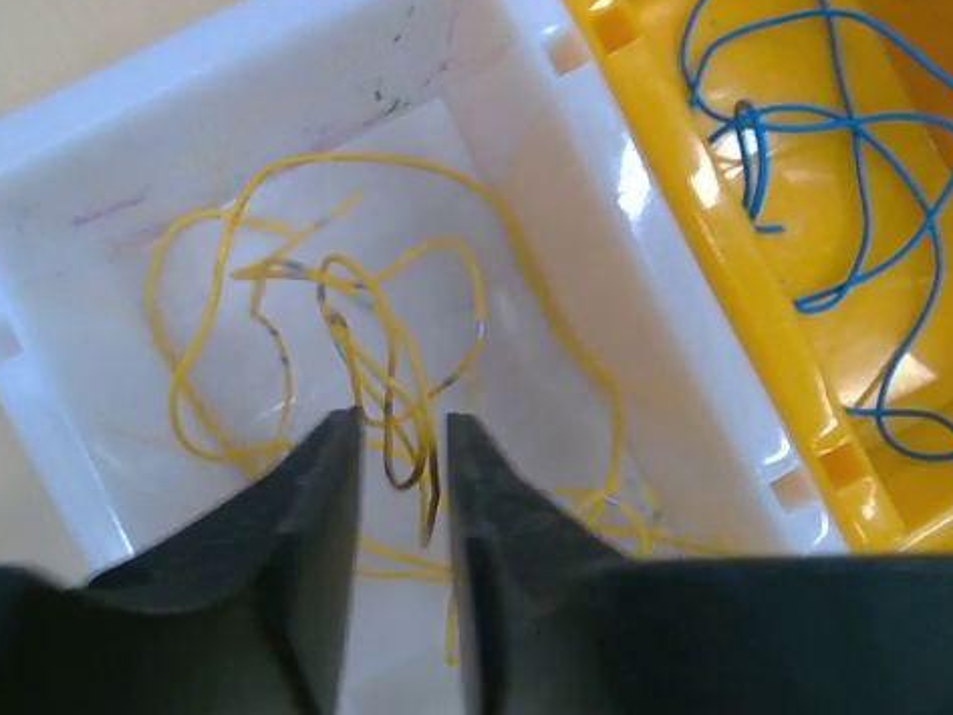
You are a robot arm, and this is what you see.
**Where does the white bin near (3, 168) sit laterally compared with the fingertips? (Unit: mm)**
left by 68

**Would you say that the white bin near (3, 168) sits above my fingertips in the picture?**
yes

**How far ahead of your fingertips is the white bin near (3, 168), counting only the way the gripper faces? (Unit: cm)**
2.6

